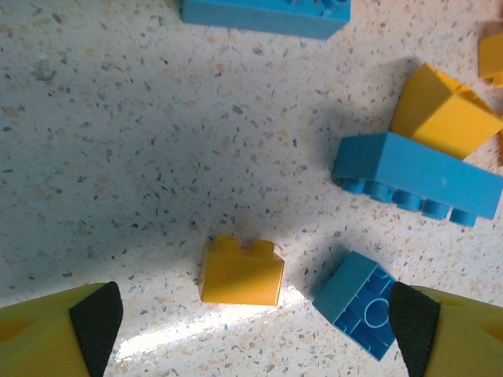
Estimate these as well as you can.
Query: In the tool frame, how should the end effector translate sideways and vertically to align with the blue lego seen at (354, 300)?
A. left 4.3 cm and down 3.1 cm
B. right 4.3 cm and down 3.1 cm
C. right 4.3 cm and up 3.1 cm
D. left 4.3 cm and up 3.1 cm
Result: B
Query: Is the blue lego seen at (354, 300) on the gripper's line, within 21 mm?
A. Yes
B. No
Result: B
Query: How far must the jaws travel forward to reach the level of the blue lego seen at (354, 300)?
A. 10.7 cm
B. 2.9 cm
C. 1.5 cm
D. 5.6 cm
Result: B
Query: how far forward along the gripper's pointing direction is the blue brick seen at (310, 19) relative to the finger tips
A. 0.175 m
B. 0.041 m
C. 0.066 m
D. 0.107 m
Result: C
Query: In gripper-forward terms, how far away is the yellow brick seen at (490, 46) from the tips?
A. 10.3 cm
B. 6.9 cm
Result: A
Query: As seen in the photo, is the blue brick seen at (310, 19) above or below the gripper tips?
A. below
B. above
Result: B
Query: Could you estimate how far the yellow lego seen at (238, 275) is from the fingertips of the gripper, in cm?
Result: 2.7 cm.
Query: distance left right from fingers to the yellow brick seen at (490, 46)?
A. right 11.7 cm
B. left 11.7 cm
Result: A
